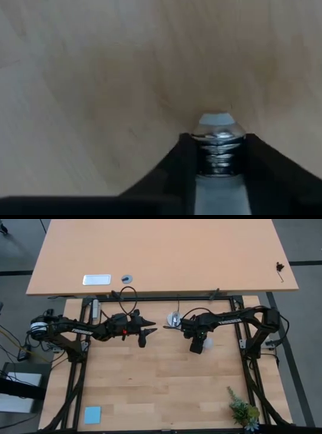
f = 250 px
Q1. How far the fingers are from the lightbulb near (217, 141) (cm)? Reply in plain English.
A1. Looks like 1.1 cm.

